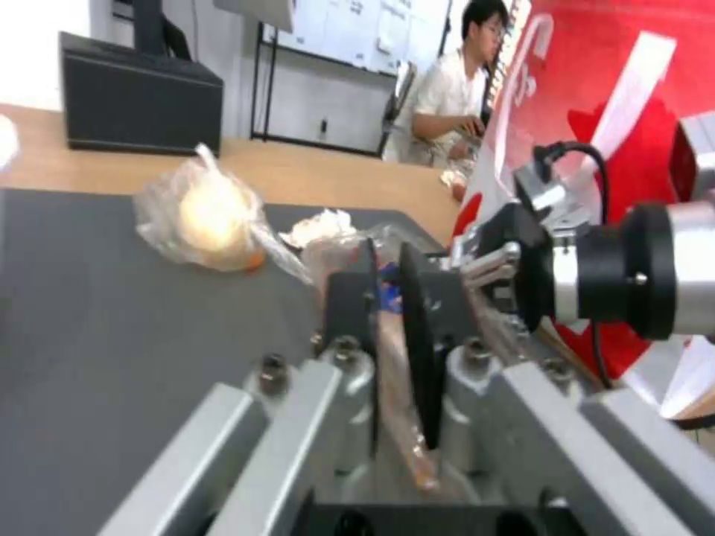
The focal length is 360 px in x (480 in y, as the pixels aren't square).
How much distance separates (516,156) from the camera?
0.396 m

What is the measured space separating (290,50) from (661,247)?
2898mm

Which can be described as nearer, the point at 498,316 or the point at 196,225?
the point at 498,316

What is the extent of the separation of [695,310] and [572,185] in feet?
0.562

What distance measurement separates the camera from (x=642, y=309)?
0.214m

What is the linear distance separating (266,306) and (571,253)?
23.9cm

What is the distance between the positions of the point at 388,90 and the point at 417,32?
47.0cm

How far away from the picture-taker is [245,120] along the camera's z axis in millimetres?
2979

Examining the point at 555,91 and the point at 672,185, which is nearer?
the point at 672,185

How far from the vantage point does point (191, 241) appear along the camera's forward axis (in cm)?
32.1

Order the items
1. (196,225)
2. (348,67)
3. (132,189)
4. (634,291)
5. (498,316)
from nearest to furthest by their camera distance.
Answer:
1. (634,291)
2. (498,316)
3. (196,225)
4. (132,189)
5. (348,67)

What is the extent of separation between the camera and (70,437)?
0.191m

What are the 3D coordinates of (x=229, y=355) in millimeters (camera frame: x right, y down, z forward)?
(-94, 48, 268)

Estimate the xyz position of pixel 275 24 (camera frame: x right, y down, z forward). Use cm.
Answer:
(-37.6, -85.7, 166.9)

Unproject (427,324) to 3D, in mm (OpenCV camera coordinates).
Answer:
(20, 12, 102)

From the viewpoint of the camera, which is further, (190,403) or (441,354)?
(190,403)

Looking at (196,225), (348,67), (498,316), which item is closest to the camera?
(498,316)

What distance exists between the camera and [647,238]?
0.683ft

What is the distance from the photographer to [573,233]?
22.8 cm

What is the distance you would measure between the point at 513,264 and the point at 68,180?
0.471 metres

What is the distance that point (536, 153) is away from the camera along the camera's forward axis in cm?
27.1

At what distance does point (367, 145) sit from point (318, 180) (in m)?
3.077

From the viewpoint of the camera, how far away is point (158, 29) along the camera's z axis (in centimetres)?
69.0
